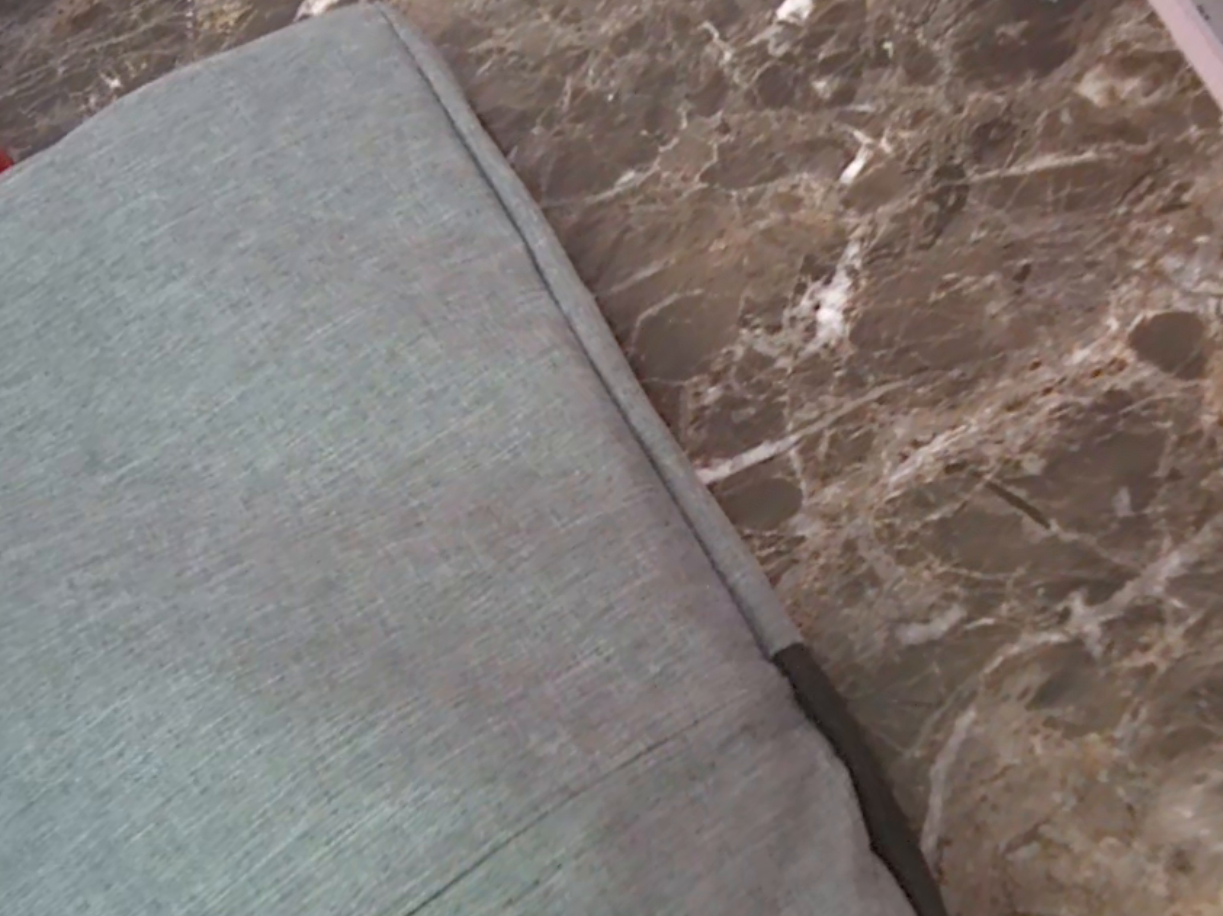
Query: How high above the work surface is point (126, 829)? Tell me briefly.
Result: It's 3.7 cm up.
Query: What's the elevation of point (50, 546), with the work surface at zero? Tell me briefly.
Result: Its height is 3.8 cm.
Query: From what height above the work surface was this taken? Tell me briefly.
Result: It's 21.5 cm up.
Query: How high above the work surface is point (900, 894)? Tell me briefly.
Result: It's 2.4 cm up.
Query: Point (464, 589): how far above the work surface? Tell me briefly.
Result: It's 3.4 cm up.
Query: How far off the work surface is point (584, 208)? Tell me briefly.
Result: Its height is 0.0 cm.
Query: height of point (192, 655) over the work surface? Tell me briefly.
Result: It's 3.8 cm up.
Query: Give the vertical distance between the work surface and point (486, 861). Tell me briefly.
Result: Its height is 3.6 cm.
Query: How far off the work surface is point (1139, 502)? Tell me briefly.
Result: It's 0.0 cm up.
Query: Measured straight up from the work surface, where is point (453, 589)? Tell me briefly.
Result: Its height is 3.4 cm.
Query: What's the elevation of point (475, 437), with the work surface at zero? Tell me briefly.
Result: It's 3.3 cm up.
